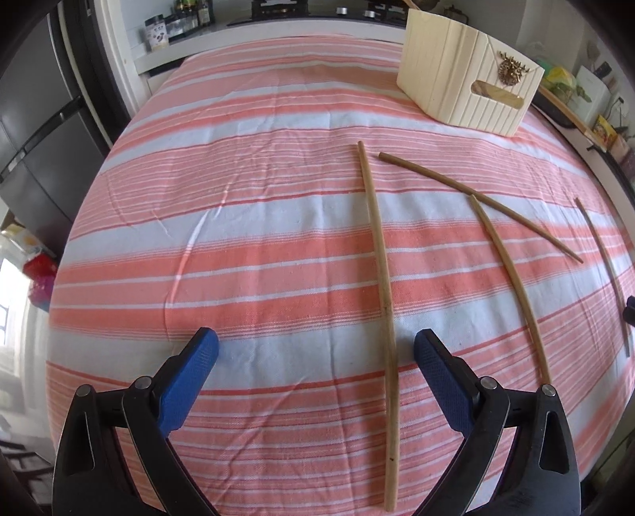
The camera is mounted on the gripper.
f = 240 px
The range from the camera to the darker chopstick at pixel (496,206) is 15.5 centimetres.
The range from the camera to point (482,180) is 17.0 centimetres.
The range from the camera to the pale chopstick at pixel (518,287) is 12.3 centimetres.
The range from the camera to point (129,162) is 17.7 centimetres.
